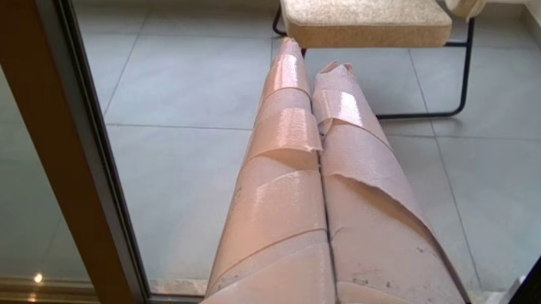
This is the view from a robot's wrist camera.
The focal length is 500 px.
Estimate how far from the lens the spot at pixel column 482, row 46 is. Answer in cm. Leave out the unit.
214

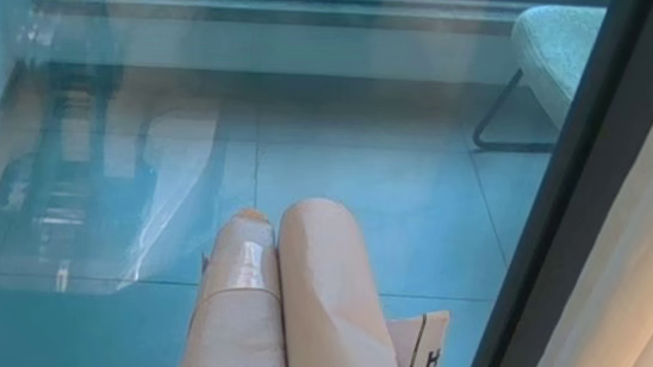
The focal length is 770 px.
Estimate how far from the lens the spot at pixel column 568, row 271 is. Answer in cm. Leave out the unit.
78

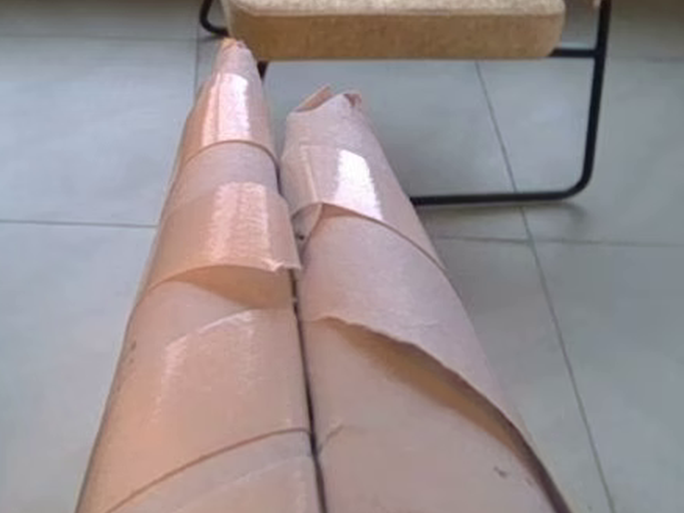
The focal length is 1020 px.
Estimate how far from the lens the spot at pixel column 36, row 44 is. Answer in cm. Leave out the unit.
211

